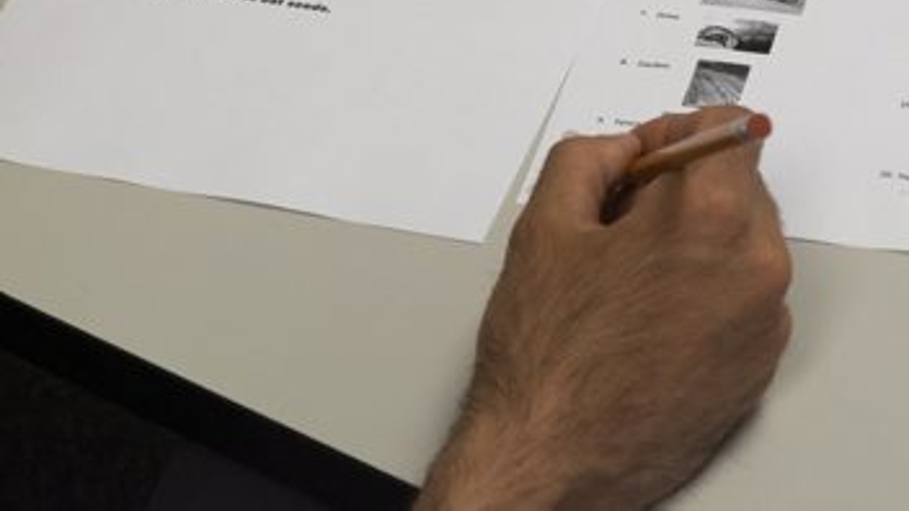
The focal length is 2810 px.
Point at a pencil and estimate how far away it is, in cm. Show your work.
Position in the image: (683, 156)
Edge pixels: (605, 197), (765, 114)
Size in the image = √((765 − 605)² + (197 − 114)²) = 180 px
Physical size ≈ 5.9 cm
Distance from the camera = focal length × physical size ÷ size in the image = 2810 × 5.9 ÷ 180 = 92.1 cm
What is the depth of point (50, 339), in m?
1.003
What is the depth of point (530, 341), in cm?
92.3
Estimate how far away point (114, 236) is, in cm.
101.1
